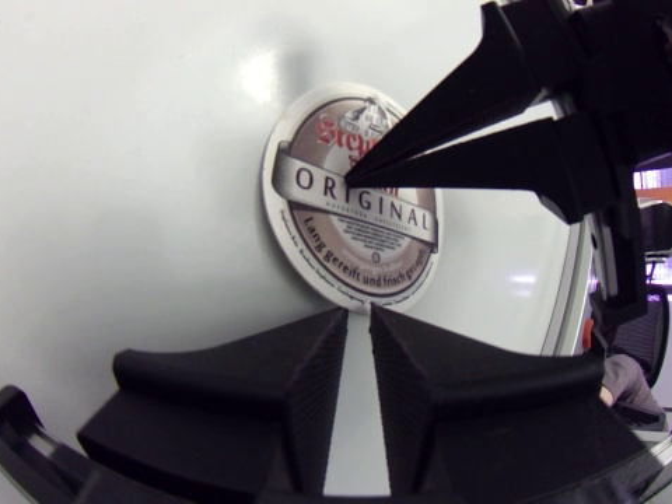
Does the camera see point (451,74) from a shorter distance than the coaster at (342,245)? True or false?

true

